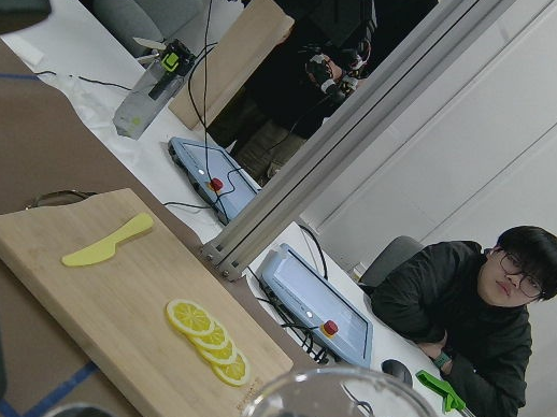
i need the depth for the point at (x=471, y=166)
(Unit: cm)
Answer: 243.7 cm
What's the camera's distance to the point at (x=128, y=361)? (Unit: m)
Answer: 0.465 m
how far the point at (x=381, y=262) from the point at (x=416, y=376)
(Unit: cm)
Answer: 61.1 cm
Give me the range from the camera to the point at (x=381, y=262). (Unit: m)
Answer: 1.798 m
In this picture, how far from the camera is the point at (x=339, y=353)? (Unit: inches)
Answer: 38.6 in
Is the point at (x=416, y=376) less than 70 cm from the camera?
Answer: No
